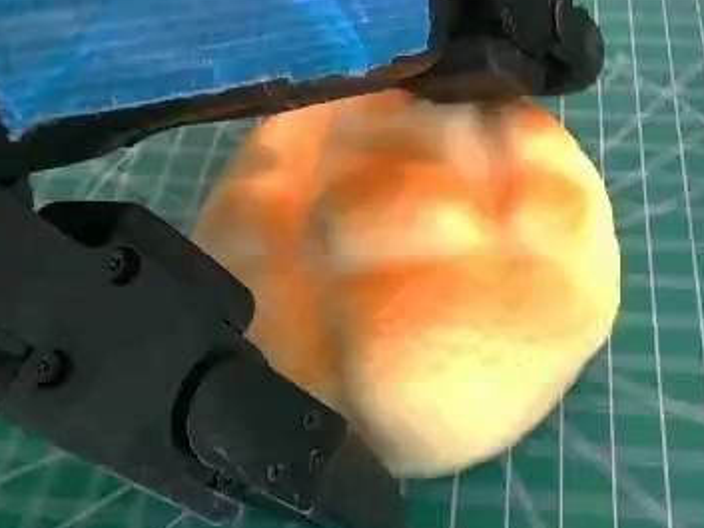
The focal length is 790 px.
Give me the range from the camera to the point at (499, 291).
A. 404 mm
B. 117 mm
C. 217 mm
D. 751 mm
B
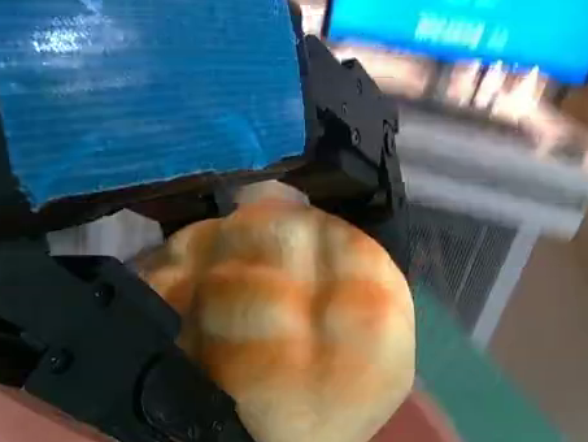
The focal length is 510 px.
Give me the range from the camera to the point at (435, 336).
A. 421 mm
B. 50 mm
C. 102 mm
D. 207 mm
A
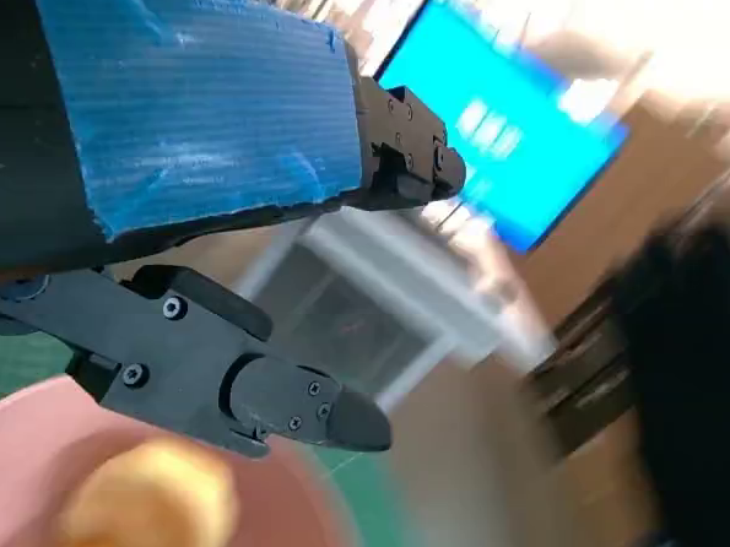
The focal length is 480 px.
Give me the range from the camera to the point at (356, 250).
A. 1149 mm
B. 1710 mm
A
